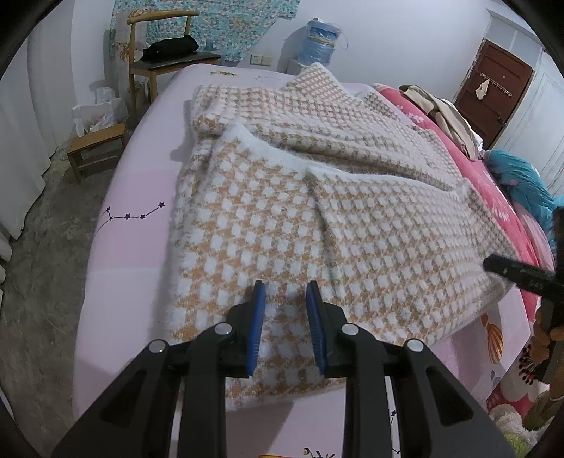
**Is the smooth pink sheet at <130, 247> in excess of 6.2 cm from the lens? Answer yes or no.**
yes

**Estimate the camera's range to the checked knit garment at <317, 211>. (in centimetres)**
16.0

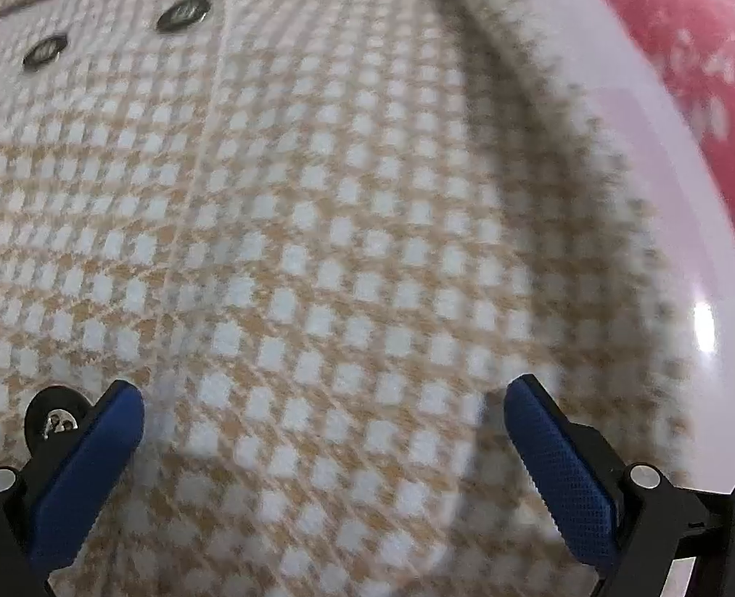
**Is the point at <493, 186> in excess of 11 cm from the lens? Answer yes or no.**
yes

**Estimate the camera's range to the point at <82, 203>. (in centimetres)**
11.9

